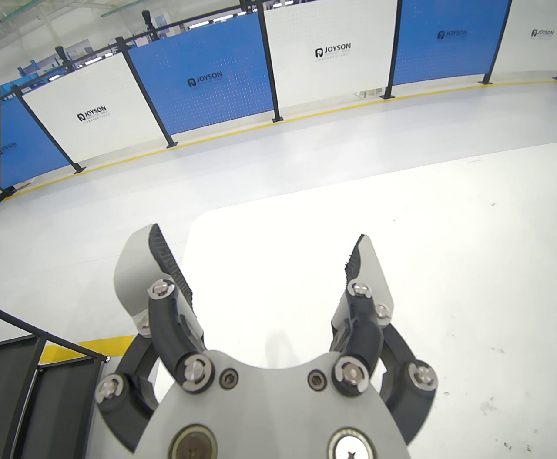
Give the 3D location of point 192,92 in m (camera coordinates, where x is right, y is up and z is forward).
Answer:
(-0.915, 1.649, 2.342)

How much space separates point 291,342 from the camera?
25.6cm

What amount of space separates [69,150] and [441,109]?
14.748 feet

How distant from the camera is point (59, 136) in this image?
240.4cm

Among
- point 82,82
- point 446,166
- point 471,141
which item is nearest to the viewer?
point 446,166

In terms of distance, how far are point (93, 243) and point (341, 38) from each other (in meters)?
3.107

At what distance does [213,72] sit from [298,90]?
998 mm

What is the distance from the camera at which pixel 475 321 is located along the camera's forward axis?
23.0 cm

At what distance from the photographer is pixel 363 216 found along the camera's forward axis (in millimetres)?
374

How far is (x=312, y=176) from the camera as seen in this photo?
5.533ft

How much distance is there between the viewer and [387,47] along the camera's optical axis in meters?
2.174

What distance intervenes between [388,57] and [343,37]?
59.0cm

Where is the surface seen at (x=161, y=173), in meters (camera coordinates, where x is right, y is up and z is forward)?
(-1.173, 0.658, 2.198)

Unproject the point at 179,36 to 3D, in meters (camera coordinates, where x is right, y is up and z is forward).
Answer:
(-0.933, 2.014, 1.970)

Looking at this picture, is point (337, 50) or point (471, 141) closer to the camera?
point (471, 141)

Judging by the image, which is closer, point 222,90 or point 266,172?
point 266,172

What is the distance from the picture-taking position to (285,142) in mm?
2179

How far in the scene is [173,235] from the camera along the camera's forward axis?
4.919 feet

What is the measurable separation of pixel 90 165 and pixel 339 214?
3.610 meters

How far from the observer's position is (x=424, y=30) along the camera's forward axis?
205.5 cm

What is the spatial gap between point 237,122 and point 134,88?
1.203 m

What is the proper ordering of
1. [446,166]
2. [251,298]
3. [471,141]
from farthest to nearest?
[471,141] → [446,166] → [251,298]
